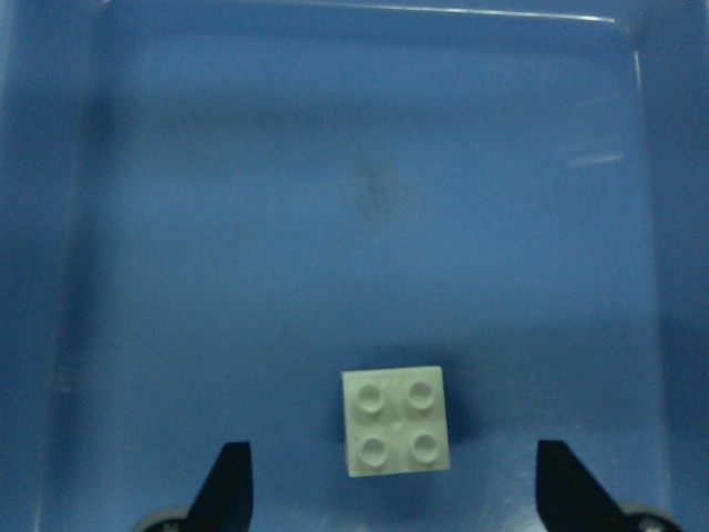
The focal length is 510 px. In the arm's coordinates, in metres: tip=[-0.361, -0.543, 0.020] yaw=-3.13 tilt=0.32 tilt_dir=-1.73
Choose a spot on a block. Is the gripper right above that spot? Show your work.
Block: at (394, 407)
Where the gripper would land: (394, 448)
Offset right in the picture ≈ 0.000 m
Offset up in the picture ≈ 0.013 m
Picture right, in the arm's axes = (cos(yaw), sin(yaw)) = (cos(-3.13), sin(-3.13)) = (-1.000, -0.012)
Picture up, in the arm's axes = (-sin(yaw), cos(yaw)) = (0.012, -1.000)
Move = offset right * picture right + offset up * picture up = 0.000 * (-1.000, -0.012) + 0.013 * (0.012, -1.000) = (0.000, -0.013) m
New position = tip + move = (-0.361, -0.543) + (0.000, -0.013) = (-0.361, -0.556) m
Length of the move = sqrt(0.000^2 + (-0.013)^2) = 0.013 m
Lined up (within 0.02 m)? 0.013 < 0.02, so yes
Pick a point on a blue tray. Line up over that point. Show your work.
Blue tray: at (261, 200)
Where the gripper would land: (394, 448)
Offset right in the picture ≈ -0.047 m
Offset up in the picture ≈ 0.091 m
Picture right, in the arm's axes = (cos(yaw), sin(yaw)) = (cos(-3.13), sin(-3.13)) = (-1.000, -0.012)
Picture up, in the arm's axes = (-sin(yaw), cos(yaw)) = (0.012, -1.000)
Move = offset right * picture right + offset up * picture up = -0.047 * (-1.000, -0.012) + 0.091 * (0.012, -1.000) = (0.048, -0.090) m
New position = tip + move = (-0.361, -0.543) + (0.048, -0.090) = (-0.313, -0.633) m
Length of the move = sqrt(0.048^2 + (-0.090)^2) = 0.102 m
Already lined up (within 0.02 m)? 0.102 >= 0.02, so no
